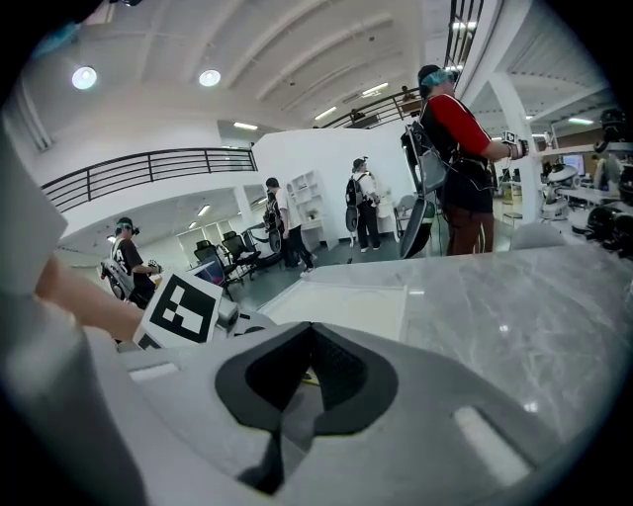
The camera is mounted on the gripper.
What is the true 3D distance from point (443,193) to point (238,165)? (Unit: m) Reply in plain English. 4.79 m
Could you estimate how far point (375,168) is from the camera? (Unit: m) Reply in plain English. Roughly 2.72 m.
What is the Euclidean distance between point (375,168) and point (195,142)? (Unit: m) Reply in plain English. That's roughly 4.60 m.
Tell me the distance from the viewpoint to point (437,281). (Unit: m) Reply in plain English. 0.32 m.
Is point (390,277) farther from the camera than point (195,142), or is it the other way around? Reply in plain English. point (195,142)
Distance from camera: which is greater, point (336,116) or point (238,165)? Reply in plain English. Farther: point (336,116)
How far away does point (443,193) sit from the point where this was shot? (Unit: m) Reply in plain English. I'd estimate 0.72 m.
